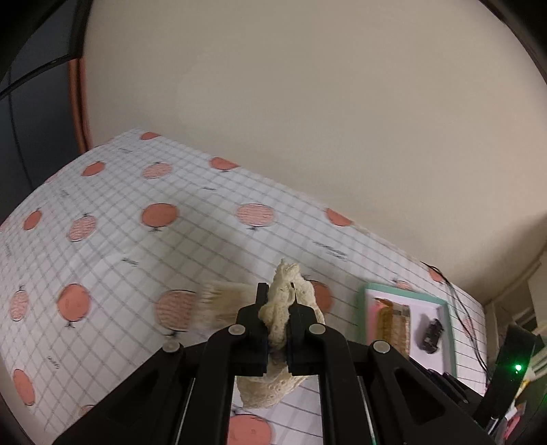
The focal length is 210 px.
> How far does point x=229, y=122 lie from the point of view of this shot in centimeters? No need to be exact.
approximately 47 cm
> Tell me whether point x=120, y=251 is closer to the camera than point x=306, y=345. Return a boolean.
false
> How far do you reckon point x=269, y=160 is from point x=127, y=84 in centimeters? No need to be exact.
approximately 72 cm
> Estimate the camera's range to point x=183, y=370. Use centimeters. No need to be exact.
approximately 6 cm
